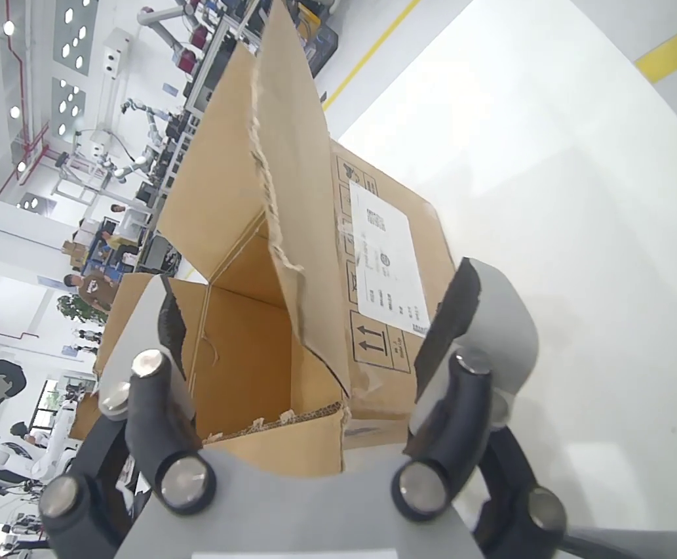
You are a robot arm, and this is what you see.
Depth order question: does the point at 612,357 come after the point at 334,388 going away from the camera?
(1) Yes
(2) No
2
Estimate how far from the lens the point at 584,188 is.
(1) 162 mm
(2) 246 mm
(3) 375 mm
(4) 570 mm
2
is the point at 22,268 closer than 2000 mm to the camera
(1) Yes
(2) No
2
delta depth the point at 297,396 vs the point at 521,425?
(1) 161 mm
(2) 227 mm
2
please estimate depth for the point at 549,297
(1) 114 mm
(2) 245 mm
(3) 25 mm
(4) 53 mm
2
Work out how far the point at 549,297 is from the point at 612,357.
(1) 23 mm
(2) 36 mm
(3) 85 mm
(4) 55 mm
4
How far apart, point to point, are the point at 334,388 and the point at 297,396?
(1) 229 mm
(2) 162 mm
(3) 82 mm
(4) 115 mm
3
